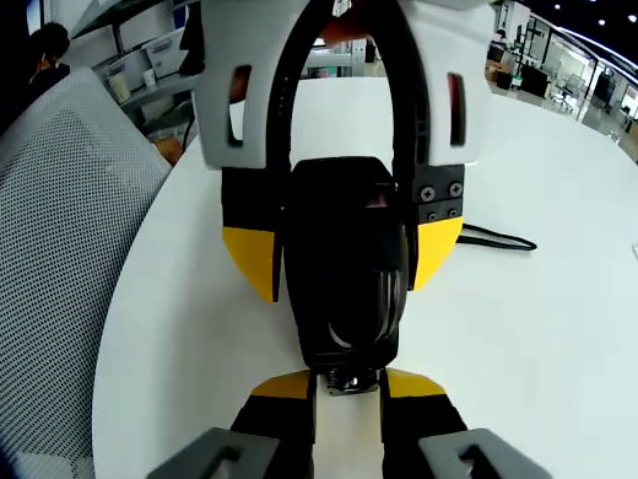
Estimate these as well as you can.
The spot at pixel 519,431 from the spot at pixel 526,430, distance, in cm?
about 0.6 cm

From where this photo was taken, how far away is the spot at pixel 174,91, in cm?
about 84.6 cm

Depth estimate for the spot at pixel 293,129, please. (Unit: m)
about 0.292 m

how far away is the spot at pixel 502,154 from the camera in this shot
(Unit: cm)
about 24.7 cm

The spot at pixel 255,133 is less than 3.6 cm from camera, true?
nope

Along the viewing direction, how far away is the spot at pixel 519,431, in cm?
about 8.1 cm

